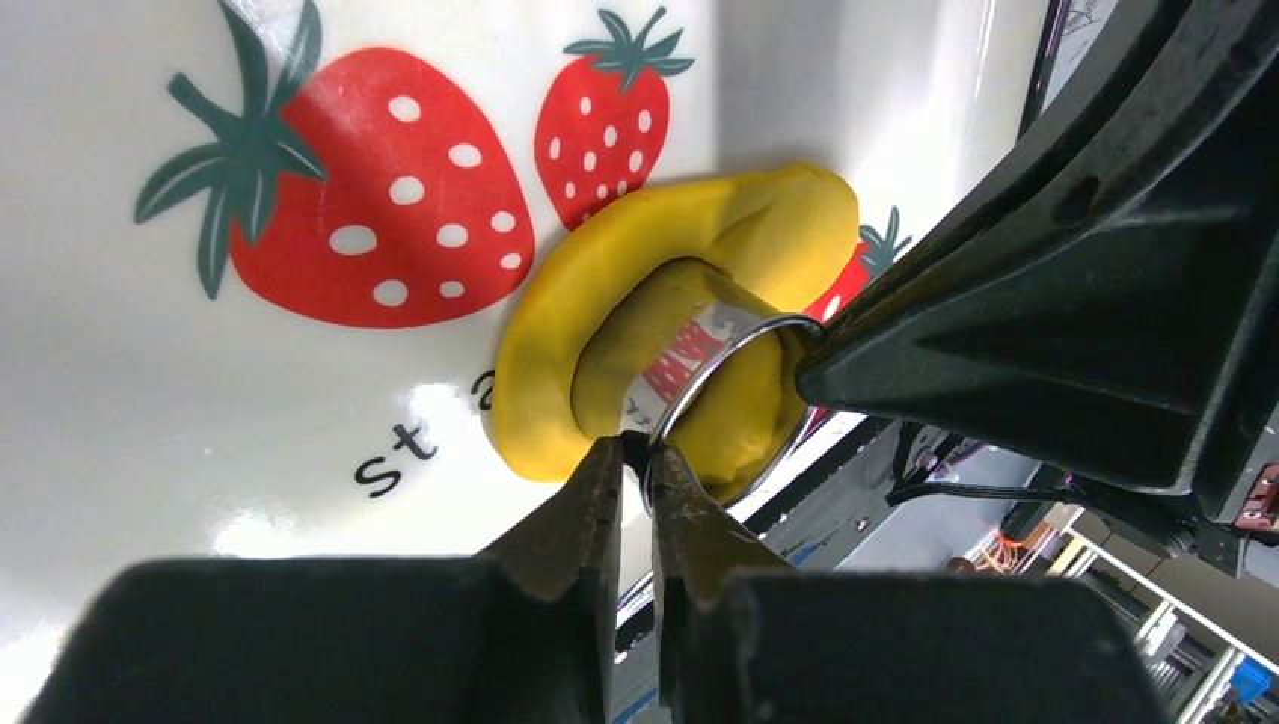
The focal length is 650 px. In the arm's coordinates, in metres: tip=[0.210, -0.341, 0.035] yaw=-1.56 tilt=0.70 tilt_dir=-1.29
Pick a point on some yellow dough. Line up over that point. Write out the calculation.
Yellow dough: pixel (765, 225)
Going straight down, the gripper lands at: (597, 417)
Gap right in the picture ~ 0.058 m
Gap up in the picture ~ 0.030 m
Picture right, in the arm's axes = (cos(yaw), sin(yaw)) = (cos(-1.56), sin(-1.56)) = (0.011, -1.000)
Picture up, in the arm's axes = (-sin(yaw), cos(yaw)) = (1.000, 0.011)
Move = gap right * picture right + gap up * picture up = 0.058 * (0.011, -1.000) + 0.030 * (1.000, 0.011) = (0.031, -0.058) m
New position = tip + move = (0.210, -0.341) + (0.031, -0.058) = (0.241, -0.399) m
Length of the move = sqrt(0.031**2 + (-0.058)**2) = 0.066 m
Lined up to begin with (within 0.02 m)? 0.066 >= 0.02, so no
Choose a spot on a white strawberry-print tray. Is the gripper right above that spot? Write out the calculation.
White strawberry-print tray: pixel (303, 174)
Going straight down, the gripper lands at: (597, 417)
Gap right in the picture ~ -0.044 m
Gap up in the picture ~ 0.070 m
Picture right, in the arm's axes = (cos(yaw), sin(yaw)) = (cos(-1.56), sin(-1.56)) = (0.011, -1.000)
Picture up, in the arm's axes = (-sin(yaw), cos(yaw)) = (1.000, 0.011)
Move = gap right * picture right + gap up * picture up = -0.044 * (0.011, -1.000) + 0.070 * (1.000, 0.011) = (0.070, 0.045) m
New position = tip + move = (0.210, -0.341) + (0.070, 0.045) = (0.280, -0.296) m
Length of the move = sqrt(0.070**2 + 0.045**2) = 0.083 m
Lined up (within 0.02 m)? 0.083 >= 0.02, so no
